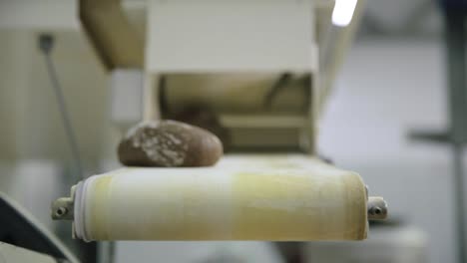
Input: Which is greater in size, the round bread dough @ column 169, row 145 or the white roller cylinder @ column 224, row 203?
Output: The white roller cylinder
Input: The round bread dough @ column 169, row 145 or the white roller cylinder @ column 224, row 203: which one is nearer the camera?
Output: The white roller cylinder
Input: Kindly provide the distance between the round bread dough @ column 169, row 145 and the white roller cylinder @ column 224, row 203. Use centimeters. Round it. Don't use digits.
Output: Thirty-one centimetres
